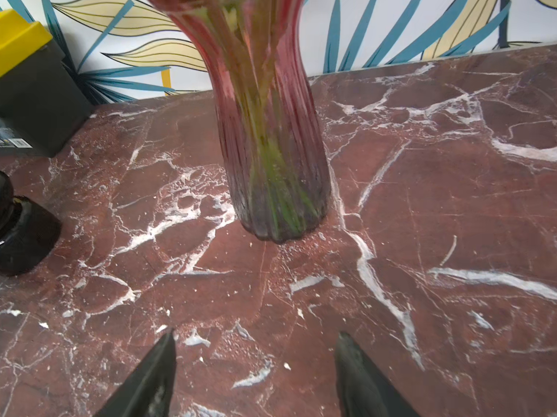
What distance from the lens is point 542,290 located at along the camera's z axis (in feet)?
0.716

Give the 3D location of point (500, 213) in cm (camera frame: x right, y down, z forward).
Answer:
(20.7, 0.4, 25.7)

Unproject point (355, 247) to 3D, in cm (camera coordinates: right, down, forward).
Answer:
(7.4, 3.6, 25.5)

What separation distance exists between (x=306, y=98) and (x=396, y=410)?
0.159 m

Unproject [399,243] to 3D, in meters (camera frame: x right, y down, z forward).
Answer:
(0.114, 0.031, 0.252)

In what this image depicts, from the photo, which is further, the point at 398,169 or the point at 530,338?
the point at 398,169

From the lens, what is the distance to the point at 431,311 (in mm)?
218

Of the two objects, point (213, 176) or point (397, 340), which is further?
point (213, 176)

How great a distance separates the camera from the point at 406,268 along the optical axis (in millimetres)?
239

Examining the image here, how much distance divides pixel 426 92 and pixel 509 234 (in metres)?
0.213

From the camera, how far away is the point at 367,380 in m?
0.074

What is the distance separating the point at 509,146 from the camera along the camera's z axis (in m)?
0.298

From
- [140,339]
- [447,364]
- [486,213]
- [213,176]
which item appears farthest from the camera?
[213,176]

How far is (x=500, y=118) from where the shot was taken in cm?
32.2

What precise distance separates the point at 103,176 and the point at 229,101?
330 mm

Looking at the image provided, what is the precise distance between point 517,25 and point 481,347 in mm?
455

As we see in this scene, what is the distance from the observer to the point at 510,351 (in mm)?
199

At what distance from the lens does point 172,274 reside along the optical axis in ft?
0.860

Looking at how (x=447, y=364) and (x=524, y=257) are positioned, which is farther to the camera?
(x=524, y=257)

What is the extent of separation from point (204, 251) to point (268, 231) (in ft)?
0.274

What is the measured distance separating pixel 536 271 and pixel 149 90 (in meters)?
0.636

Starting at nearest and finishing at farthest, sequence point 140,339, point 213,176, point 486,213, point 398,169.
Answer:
point 140,339 < point 486,213 < point 398,169 < point 213,176

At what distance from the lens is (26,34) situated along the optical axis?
0.350 m
